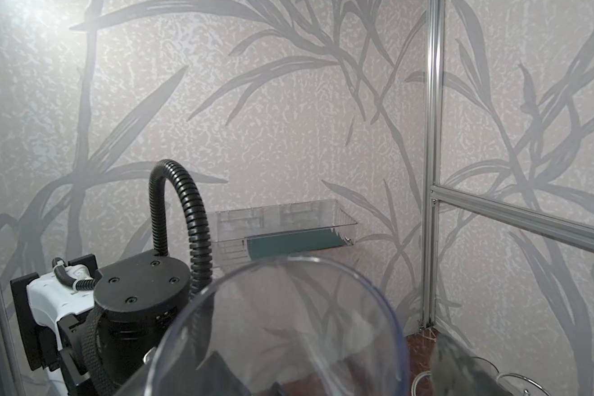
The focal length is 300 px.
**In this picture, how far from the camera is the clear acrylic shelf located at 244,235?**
0.734 m

